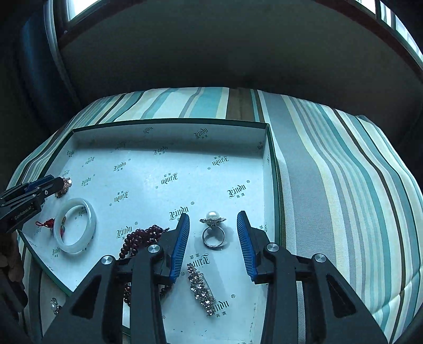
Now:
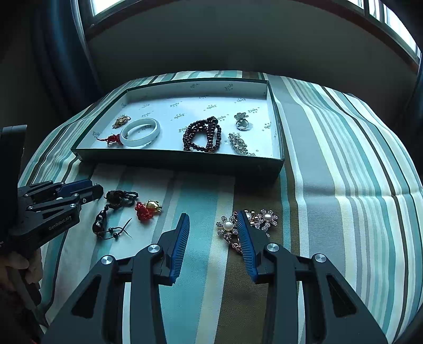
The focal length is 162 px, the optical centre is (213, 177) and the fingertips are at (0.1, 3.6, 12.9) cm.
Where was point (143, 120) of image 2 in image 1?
[78, 200]
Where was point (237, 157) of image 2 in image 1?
out of view
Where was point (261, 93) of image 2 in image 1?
[256, 143]
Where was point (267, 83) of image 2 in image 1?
[267, 129]
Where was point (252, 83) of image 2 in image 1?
[240, 128]
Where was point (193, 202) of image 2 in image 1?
out of view
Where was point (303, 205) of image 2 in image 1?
out of view
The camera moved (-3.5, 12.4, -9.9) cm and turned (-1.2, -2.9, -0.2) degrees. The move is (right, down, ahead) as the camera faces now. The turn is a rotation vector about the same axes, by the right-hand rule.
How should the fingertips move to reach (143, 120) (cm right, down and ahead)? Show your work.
In image 1: (78, 200)
Lens distortion: too large to triangulate
Depth: about 25.2 cm
Right of the camera: about -12.2 cm
Down from the camera: about -9.8 cm
Offset = (right, down, depth) - fingertips = (-12.2, -9.8, 25.2) - (0.1, 3.6, 12.9) = (-12.3, -13.4, 12.3) cm
Between the fingers? no
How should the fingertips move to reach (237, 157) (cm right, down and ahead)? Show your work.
In image 1: out of view, so can't triangulate
Depth: about 15.2 cm
Right of the camera = (x - centre x) * depth / focal length = (237 - 213) * 15.2 / 162 = 2.3 cm
Down from the camera = (y - centre y) * depth / focal length = (157 - 177) * 15.2 / 162 = -1.9 cm
Offset = (right, down, depth) - fingertips = (2.3, -1.9, 15.2) - (0.1, 3.6, 12.9) = (2.2, -5.5, 2.3) cm
Between the fingers? no
